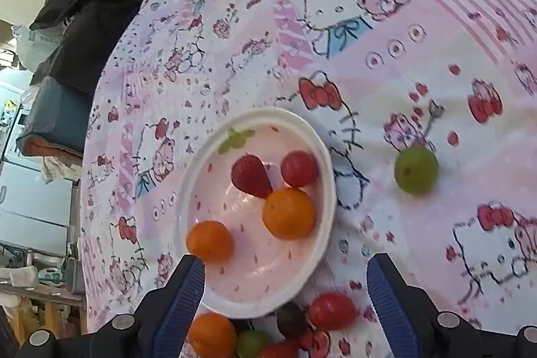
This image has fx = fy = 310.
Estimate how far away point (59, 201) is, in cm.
219.1
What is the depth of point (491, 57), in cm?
17.3
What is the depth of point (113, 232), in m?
0.417
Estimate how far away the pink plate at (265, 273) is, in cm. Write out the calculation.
Actual size ~ 19.5 cm
Edge pixels: (233, 317), (275, 108)
Size in pixels = sqrt((275 - 233)**2 + (317 - 108)**2) = 213 px
Distance from the camera = focal length * actual size / size in pixels = 310 * 19.5 / 213 = 28.4 cm
